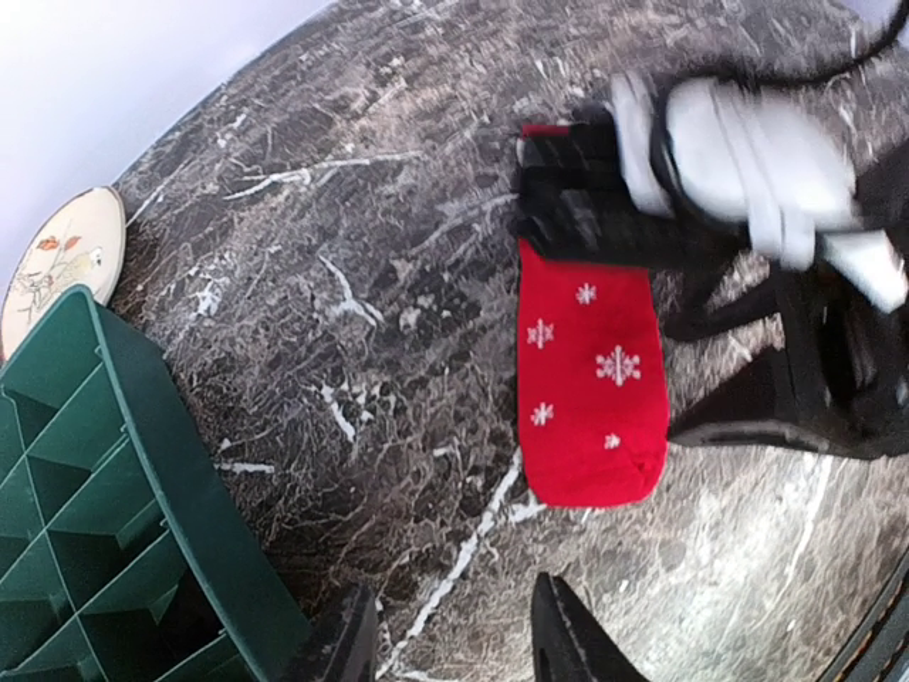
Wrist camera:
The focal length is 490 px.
Input: Please report the distance between the lens and the red sock.
Output: Roughly 0.251 meters from the viewpoint.
Input: Left or right of the claw is the red sock?
Output: Should be right.
